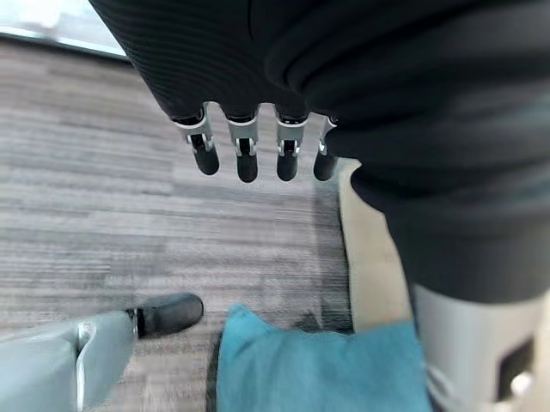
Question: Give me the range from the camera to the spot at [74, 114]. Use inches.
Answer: 24.0 in

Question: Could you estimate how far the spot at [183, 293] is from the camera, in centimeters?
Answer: 54.7 cm

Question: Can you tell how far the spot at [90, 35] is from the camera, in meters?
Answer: 0.664 m

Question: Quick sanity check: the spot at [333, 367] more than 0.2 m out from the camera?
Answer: Yes

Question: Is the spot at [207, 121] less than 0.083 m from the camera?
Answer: No

